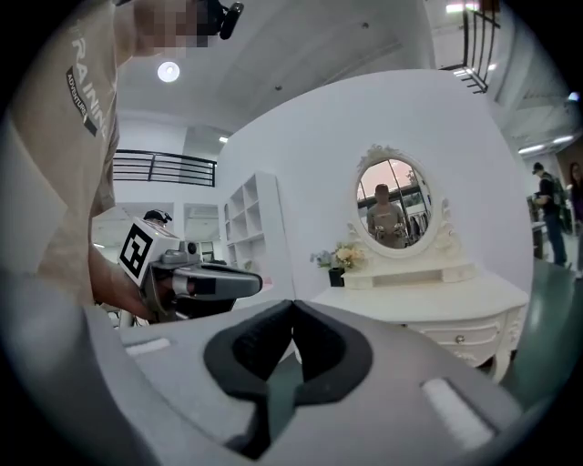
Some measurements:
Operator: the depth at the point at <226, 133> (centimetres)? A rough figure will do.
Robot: 390 cm.
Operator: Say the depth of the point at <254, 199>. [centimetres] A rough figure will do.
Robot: 156 cm.
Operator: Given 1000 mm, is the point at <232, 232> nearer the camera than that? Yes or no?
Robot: No.
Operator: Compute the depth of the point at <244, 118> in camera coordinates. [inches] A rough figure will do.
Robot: 140 in.
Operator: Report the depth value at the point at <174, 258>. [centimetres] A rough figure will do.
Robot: 15 cm.
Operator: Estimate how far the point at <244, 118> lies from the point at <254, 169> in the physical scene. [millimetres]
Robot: 3330 mm.
